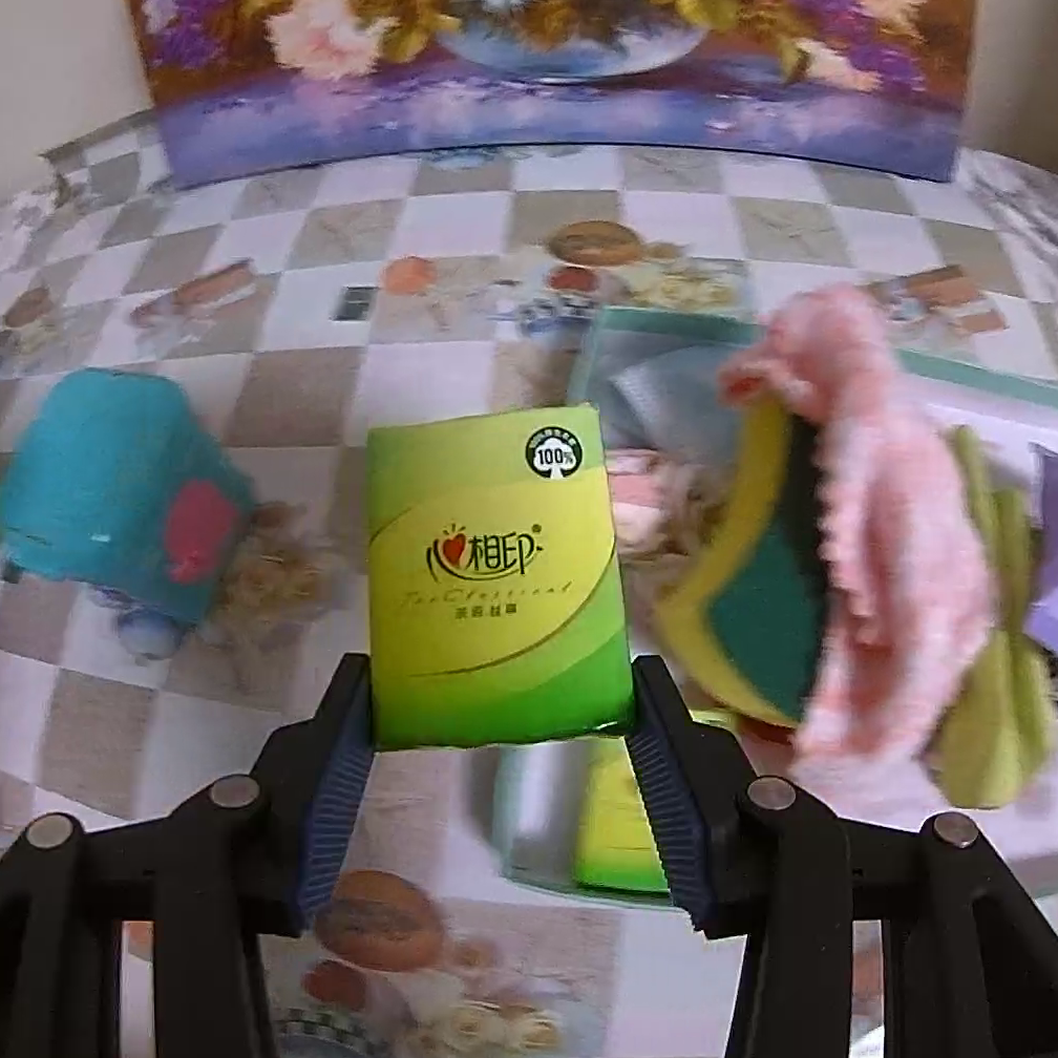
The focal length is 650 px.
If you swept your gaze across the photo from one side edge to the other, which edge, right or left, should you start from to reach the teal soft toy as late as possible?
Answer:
Right
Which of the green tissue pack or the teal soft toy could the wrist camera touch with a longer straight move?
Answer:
The teal soft toy
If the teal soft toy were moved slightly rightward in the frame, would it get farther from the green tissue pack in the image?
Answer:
No
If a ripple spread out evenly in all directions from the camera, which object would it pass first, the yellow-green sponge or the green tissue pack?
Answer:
The green tissue pack
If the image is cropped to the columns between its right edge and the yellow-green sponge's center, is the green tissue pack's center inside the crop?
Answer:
No
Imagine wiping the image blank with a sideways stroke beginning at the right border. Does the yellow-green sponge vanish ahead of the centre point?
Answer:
Yes
